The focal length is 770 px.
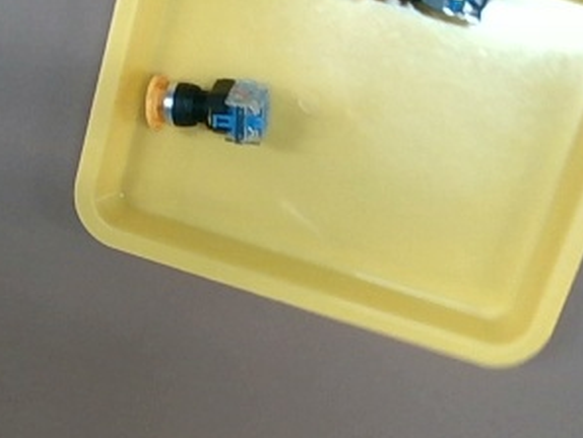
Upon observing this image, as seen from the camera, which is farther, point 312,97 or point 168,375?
point 168,375

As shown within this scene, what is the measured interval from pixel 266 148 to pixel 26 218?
18.5cm

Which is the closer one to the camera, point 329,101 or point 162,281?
point 329,101

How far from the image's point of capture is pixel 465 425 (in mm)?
551

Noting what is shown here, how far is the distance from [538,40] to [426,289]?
17.9 centimetres

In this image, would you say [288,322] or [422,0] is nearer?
[422,0]

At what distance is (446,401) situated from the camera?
54.8cm

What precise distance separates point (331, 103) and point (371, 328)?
152 mm

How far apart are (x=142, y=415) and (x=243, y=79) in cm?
26.3

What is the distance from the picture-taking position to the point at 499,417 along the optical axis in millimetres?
547

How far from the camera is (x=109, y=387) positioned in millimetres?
573

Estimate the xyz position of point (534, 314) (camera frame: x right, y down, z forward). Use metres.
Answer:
(0.158, 0.062, 0.504)

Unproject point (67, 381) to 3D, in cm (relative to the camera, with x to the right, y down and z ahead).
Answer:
(-17.0, 12.4, 57.5)

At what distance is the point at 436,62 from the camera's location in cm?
49.7

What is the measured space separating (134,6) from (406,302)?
26.6cm

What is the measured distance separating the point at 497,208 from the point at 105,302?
28.6 cm

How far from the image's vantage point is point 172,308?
0.554m

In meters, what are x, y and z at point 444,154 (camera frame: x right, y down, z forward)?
(0.101, -0.043, 0.510)

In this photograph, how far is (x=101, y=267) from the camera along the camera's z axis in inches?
21.72

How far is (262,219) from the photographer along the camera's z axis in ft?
1.744

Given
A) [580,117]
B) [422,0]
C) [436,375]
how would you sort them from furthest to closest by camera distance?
[436,375] → [580,117] → [422,0]

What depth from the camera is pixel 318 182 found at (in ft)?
1.713

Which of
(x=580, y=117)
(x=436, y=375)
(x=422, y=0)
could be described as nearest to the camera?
(x=422, y=0)
